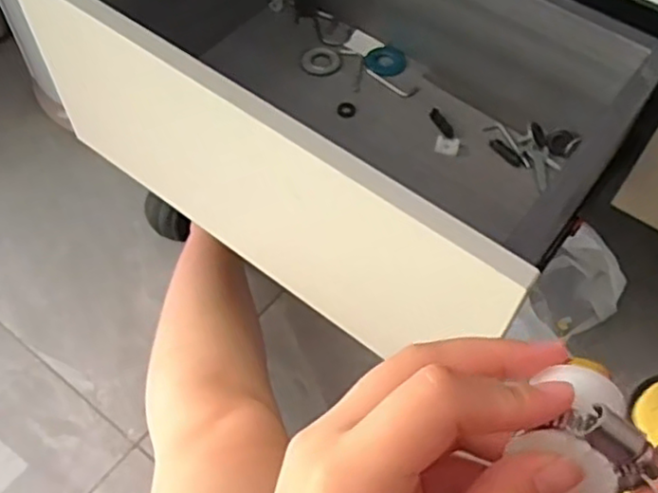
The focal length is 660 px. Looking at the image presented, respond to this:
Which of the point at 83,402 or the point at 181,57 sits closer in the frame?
the point at 181,57

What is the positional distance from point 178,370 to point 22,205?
46.3 cm

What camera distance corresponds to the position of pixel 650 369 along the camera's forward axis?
88.0 cm

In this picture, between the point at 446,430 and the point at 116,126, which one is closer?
the point at 446,430

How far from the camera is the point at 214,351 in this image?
628mm

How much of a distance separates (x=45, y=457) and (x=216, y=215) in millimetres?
373

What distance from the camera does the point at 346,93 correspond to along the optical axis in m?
0.716

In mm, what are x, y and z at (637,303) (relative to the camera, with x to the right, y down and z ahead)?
(413, 77, 889)

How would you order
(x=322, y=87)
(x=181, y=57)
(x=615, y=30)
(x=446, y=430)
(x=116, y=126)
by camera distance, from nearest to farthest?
1. (x=446, y=430)
2. (x=181, y=57)
3. (x=615, y=30)
4. (x=116, y=126)
5. (x=322, y=87)

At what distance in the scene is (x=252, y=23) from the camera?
29.87 inches

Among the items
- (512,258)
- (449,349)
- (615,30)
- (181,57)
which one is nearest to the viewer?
(449,349)

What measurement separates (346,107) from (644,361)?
0.532 m

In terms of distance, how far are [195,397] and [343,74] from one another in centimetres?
37.7

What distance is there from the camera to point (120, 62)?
1.759ft

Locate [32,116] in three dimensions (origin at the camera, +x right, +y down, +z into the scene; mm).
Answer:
(-454, -200, 1018)

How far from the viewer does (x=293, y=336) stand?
2.802ft

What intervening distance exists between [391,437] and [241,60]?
0.614m

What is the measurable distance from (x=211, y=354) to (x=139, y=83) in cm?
25.2

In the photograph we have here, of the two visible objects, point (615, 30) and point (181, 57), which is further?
point (615, 30)

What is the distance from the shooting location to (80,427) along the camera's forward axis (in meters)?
0.777

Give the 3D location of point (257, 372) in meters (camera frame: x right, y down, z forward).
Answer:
(-0.071, 0.124, 0.658)

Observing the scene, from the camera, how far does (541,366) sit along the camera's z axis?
0.680 ft

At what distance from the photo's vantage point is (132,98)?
0.582 metres
